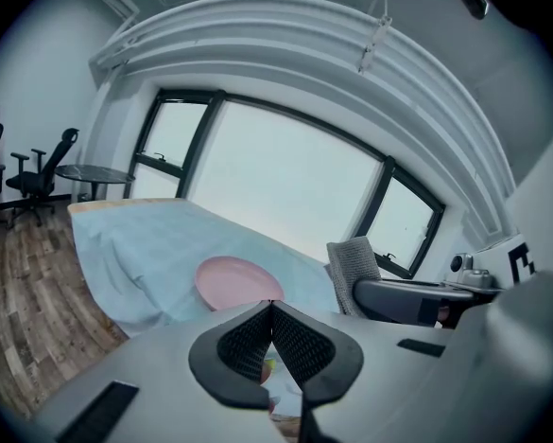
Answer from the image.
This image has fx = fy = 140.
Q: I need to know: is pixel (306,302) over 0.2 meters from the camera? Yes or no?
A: yes
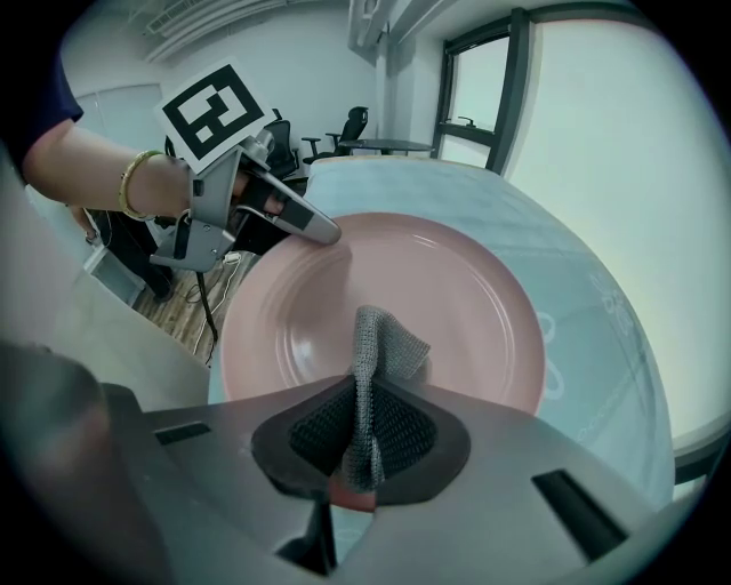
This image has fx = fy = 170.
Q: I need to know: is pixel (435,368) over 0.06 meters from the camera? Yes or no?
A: yes
